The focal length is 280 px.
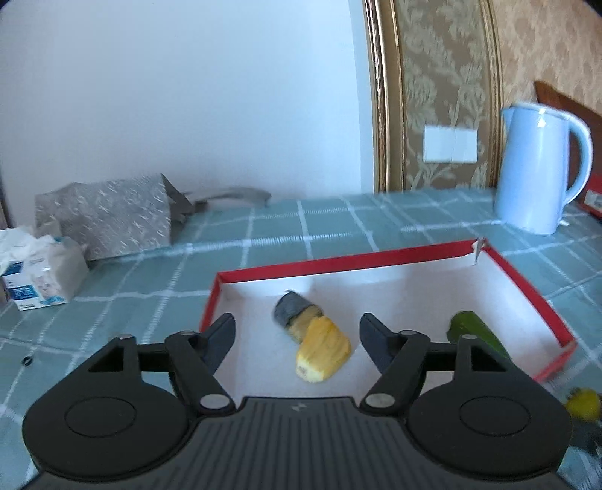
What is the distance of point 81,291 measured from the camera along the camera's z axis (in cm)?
32.8

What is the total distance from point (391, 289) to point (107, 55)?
0.861m

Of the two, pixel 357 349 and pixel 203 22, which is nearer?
pixel 357 349

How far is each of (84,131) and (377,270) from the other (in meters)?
0.826

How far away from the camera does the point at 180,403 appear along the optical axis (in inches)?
2.26

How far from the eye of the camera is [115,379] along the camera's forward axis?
6.1 cm

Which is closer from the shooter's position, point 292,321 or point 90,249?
point 292,321

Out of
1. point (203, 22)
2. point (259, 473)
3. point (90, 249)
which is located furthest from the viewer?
point (203, 22)

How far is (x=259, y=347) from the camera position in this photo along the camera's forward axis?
237 mm

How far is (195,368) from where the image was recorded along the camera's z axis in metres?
0.074

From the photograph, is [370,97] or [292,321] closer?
[292,321]

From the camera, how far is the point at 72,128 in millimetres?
557

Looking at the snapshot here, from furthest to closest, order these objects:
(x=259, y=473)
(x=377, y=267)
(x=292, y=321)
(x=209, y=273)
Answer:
(x=209, y=273), (x=377, y=267), (x=292, y=321), (x=259, y=473)

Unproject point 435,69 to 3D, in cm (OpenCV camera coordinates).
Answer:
(32.9, -44.0, 51.8)

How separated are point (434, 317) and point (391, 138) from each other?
477 mm

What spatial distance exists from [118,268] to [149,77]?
508 millimetres

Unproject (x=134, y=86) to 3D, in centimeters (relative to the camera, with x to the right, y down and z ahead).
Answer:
(-42.8, -42.7, 54.8)

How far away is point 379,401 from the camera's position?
0.199 feet

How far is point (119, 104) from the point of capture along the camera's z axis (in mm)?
561

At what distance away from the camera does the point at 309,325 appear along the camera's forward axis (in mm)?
215

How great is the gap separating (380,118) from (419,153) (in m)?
0.138

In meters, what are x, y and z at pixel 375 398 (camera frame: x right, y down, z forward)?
(0.019, 0.037, 0.062)

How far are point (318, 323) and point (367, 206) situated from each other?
0.355 metres
